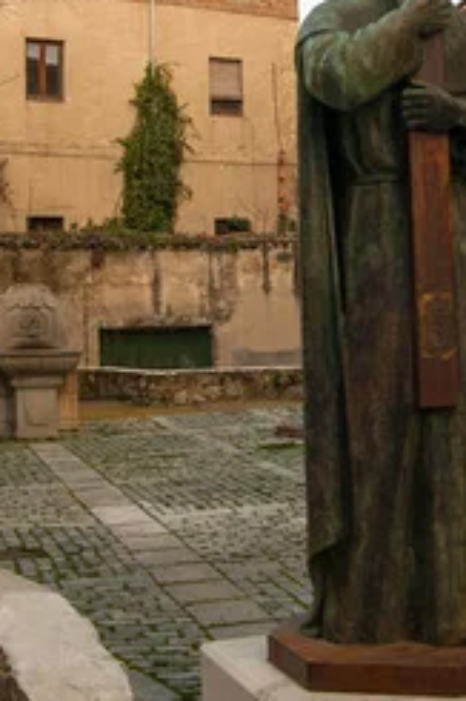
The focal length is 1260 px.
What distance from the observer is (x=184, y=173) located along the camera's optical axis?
3373 cm

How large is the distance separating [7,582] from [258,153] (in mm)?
30585

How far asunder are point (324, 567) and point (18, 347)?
46.3ft

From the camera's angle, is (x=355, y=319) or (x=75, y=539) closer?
(x=355, y=319)

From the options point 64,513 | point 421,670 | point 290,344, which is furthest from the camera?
point 290,344

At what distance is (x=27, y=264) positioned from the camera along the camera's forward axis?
2839 centimetres

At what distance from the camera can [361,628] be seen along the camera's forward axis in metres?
3.32

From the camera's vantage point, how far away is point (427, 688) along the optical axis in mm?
3111

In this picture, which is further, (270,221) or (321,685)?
(270,221)

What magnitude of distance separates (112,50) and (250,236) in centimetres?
681

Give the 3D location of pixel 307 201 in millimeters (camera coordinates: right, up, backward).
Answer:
(198, 397, -3351)

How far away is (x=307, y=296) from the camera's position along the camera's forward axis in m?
3.36

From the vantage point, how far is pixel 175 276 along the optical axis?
97.2 ft

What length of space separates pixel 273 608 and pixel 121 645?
100 cm

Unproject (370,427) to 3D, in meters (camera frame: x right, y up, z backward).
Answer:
(0.36, -0.20, -3.29)

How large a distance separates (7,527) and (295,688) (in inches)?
266

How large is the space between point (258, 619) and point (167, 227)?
86.8 ft

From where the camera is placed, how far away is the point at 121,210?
32.9 metres

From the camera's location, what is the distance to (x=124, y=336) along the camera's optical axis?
29.3 meters

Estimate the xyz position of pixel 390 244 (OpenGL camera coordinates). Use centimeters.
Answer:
(41, 27, -325)

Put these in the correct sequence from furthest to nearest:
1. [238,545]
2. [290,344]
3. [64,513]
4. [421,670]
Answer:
[290,344]
[64,513]
[238,545]
[421,670]

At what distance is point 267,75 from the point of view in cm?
3481
